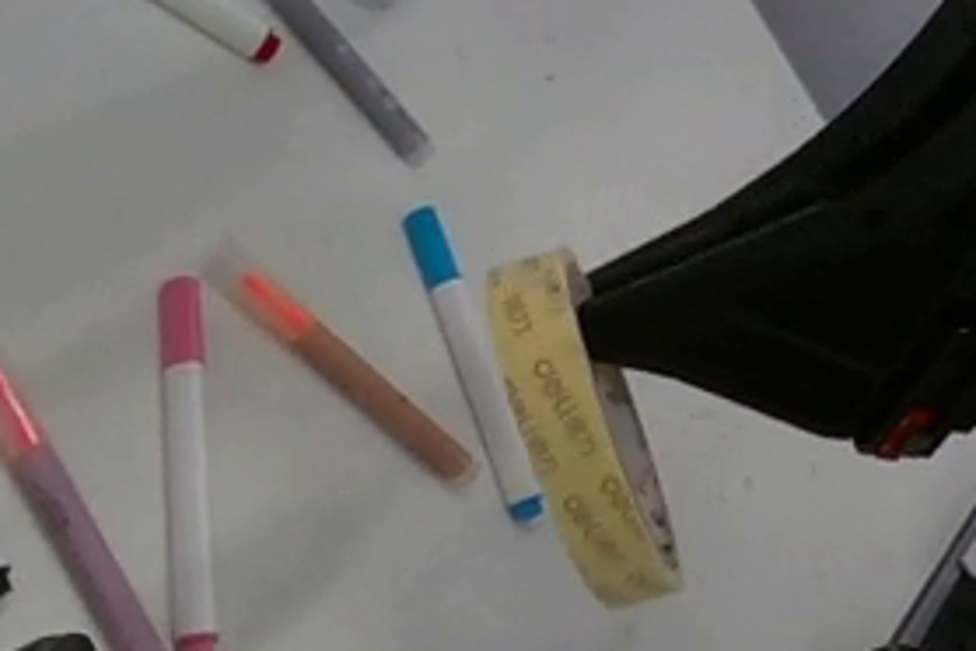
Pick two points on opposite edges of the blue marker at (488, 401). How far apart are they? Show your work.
Physical size ≈ 12.1 cm
Edges: (419, 212), (531, 518)
Apparent size = sqrt((531 - 419)^2 + (518 - 212)^2) = 326 px
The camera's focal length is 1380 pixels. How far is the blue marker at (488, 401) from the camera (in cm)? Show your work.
Distance = focal length * physical size / apparent size = 1380 * 12.1 / 326 = 51.2 cm
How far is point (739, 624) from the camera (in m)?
0.577
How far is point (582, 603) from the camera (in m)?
0.520
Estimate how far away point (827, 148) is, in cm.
33.7
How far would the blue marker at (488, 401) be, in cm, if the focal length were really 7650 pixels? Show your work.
Distance = focal length * physical size / apparent size = 7650 * 12.1 / 326 = 283.9 cm
